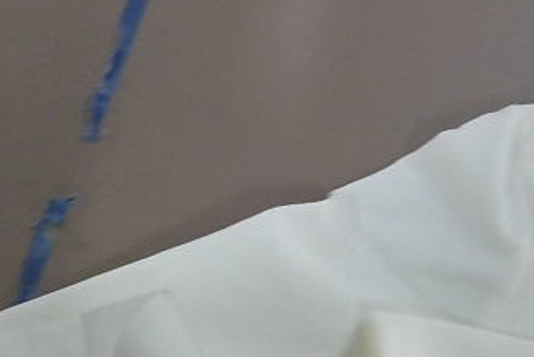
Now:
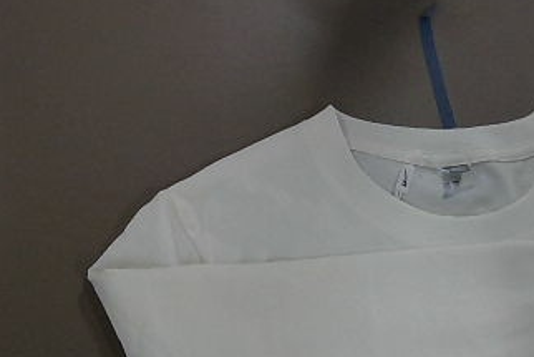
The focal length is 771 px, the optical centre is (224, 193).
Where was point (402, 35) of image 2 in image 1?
out of view
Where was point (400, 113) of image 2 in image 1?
out of view
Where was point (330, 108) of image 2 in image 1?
out of view
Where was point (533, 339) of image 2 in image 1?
out of view
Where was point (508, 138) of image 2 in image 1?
out of view
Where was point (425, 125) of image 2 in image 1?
out of view
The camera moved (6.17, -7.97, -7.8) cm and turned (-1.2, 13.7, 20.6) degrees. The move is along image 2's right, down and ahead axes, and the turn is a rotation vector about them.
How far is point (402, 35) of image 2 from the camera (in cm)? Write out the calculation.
Match in image 1: out of view, so can't triangulate
Depth by eye ≈ 55.8 cm
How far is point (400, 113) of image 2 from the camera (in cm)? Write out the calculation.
Match in image 1: out of view, so can't triangulate
Depth by eye ≈ 53.3 cm
